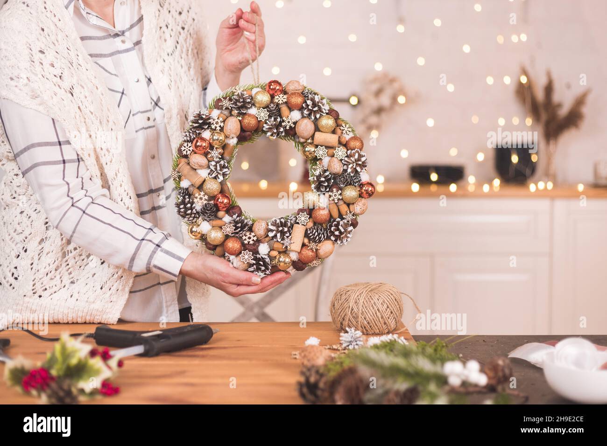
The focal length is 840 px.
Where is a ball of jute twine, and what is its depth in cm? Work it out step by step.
Pixel: (369, 308)
Edge pixels: (331, 306), (420, 310)
Apparent size = √((420 - 331)² + (310 - 306)²) = 89 px
Physical size ≈ 13.4 cm
Depth = focal length · physical size / apparent size = 840 · 13.4 / 89 = 126.5 cm
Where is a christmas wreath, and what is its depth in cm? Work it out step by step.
Pixel: (308, 140)
Edge pixels: (177, 147), (366, 207)
Apparent size = √((366 - 177)² + (207 - 147)²) = 198 px
Physical size ≈ 31.1 cm
Depth = focal length · physical size / apparent size = 840 · 31.1 / 198 = 131.9 cm
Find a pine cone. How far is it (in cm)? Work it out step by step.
Pixel: (313, 386)
Edge pixels: (307, 367), (319, 403)
Apparent size = √((319 - 307)² + (403 - 367)²) = 38 px
Physical size ≈ 4.6 cm
Depth = focal length · physical size / apparent size = 840 · 4.6 / 38 = 101.7 cm
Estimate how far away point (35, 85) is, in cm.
129.1
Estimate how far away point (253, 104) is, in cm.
131.9
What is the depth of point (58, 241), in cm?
139.3
